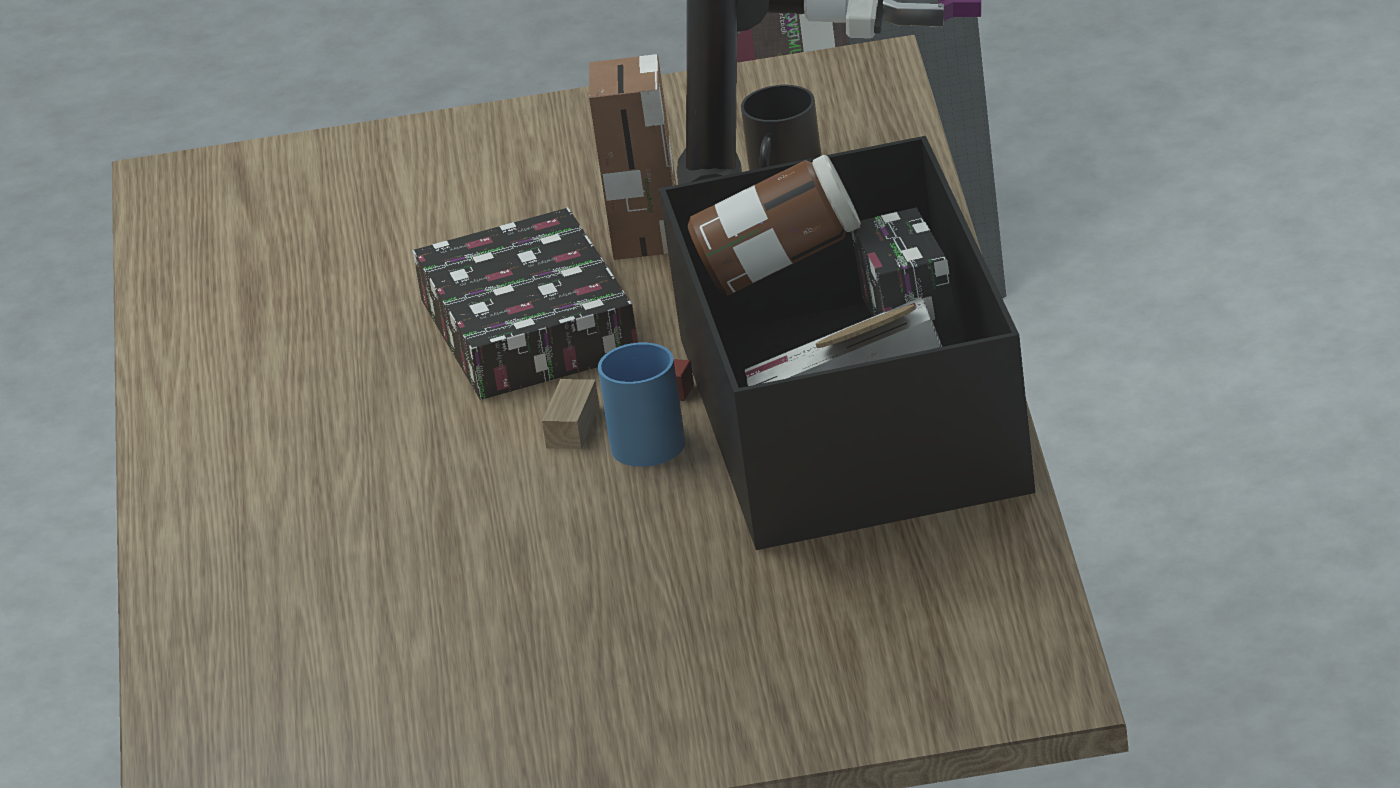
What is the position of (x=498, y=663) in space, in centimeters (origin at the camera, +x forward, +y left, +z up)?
(445.4, 17.8, -23.8)

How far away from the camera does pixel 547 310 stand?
4.835 metres

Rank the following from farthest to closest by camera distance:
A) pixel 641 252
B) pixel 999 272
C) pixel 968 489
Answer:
pixel 999 272
pixel 641 252
pixel 968 489

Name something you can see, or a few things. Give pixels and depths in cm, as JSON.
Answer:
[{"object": "block", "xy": [570, 414], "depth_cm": 472.7}]

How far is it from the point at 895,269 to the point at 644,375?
26.6cm

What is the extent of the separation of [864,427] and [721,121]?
0.470 m

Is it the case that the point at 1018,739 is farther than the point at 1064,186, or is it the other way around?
the point at 1064,186

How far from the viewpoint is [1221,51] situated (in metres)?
6.876

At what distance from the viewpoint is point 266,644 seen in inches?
178.05

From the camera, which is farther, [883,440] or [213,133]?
[213,133]

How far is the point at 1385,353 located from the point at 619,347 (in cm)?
174.9

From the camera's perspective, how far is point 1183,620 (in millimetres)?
5771

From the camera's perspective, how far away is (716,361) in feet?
14.978

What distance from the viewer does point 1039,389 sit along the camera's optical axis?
20.397ft

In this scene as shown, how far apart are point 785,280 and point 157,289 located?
66.5 centimetres

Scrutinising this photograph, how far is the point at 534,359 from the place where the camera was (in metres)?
4.822

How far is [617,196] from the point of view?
497.7 centimetres

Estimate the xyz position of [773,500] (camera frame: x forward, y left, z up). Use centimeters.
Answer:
(453.0, -6.6, -9.5)
